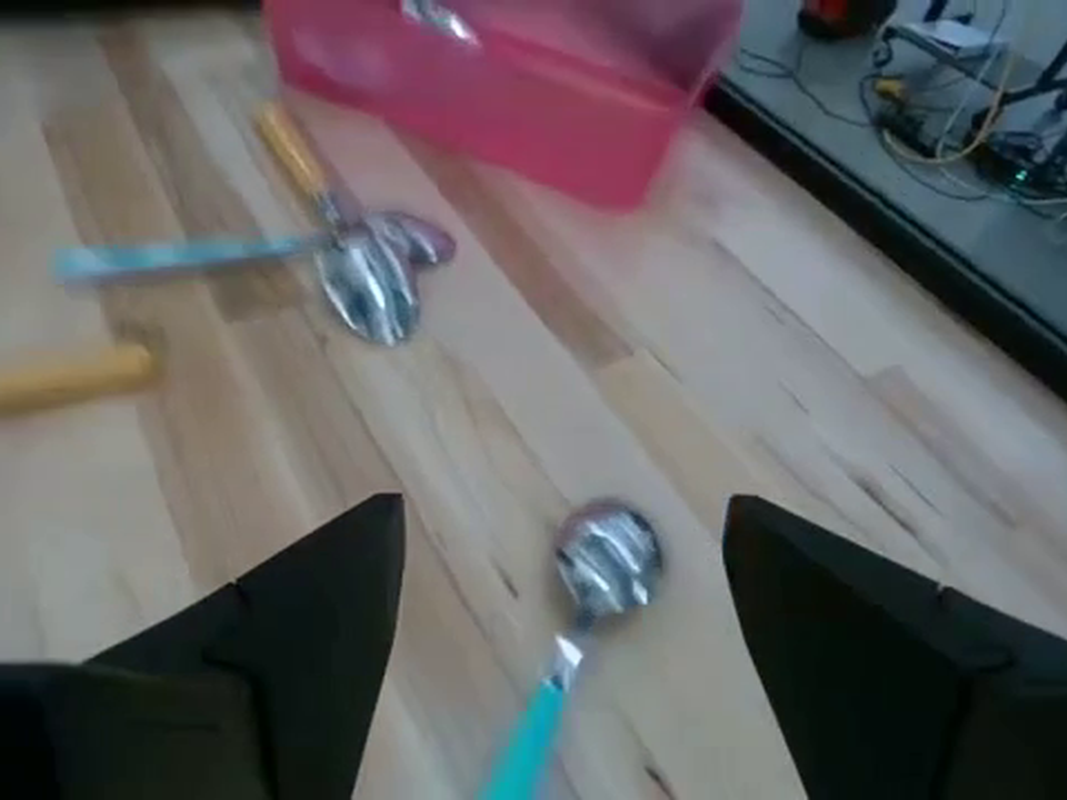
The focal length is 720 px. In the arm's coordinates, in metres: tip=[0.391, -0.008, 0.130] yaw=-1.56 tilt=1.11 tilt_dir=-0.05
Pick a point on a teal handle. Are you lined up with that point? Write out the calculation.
Teal handle: at (523, 763)
Where the gripper would land if lowered vertically: (477, 781)
Gap right in the image ≈ 0.013 m
Gap up in the image ≈ 0.005 m
Image right, in the arm's axes = (cos(yaw), sin(yaw)) = (cos(-1.56), sin(-1.56)) = (0.011, -1.000)
Image up, in the arm's axes = (-sin(yaw), cos(yaw)) = (1.000, 0.011)
Move = gap right × image right + gap up × image up = 0.013 × (0.011, -1.000) + 0.005 × (1.000, 0.011) = (0.005, -0.013) m
Goal = tip + move = (0.391, -0.008) + (0.005, -0.013) = (0.396, -0.021) m
Length of the move = √(0.005² + (-0.013)²) = 0.014 m
Lined up (within 0.02 m)? 0.014 < 0.02, so yes
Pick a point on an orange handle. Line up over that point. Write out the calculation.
Orange handle: at (50, 385)
Where the gripper would land if lowered vertically: (477, 781)
Gap right in the image ≈ -0.164 m
Gap up in the image ≈ 0.121 m
Image right, in the arm's axes = (cos(yaw), sin(yaw)) = (cos(-1.56), sin(-1.56)) = (0.011, -1.000)
Image up, in the arm's axes = (-sin(yaw), cos(yaw)) = (1.000, 0.011)
Move = gap right × image right + gap up × image up = -0.164 × (0.011, -1.000) + 0.121 × (1.000, 0.011) = (0.119, 0.165) m
Goal = tip + move = (0.391, -0.008) + (0.119, 0.165) = (0.510, 0.157) m
Length of the move = √(0.119² + 0.165²) = 0.203 m
Lined up before moving (within 0.02 m)? 0.203 ≥ 0.02, so no
